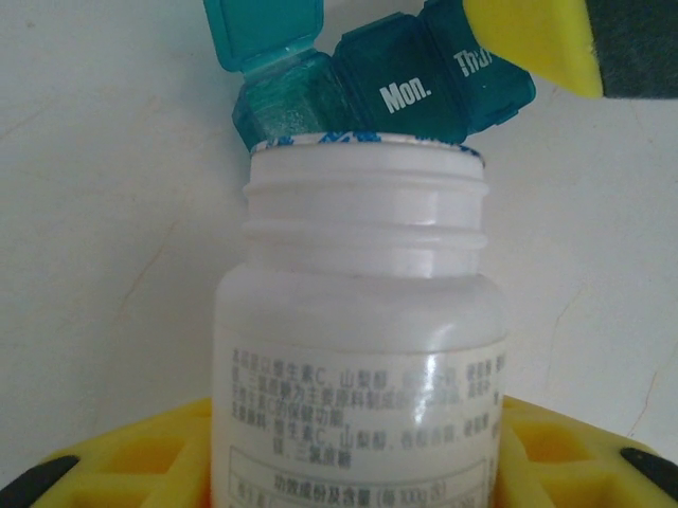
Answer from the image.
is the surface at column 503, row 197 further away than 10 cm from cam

yes

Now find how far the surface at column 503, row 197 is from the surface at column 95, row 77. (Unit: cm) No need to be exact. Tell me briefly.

Straight line: 13 cm.

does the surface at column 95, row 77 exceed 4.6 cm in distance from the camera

yes

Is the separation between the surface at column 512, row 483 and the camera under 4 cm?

no

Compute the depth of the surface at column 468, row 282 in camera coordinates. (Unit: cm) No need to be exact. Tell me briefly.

About 6 cm.

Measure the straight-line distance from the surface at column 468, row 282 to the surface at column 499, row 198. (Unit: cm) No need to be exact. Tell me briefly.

My estimate is 10 cm.

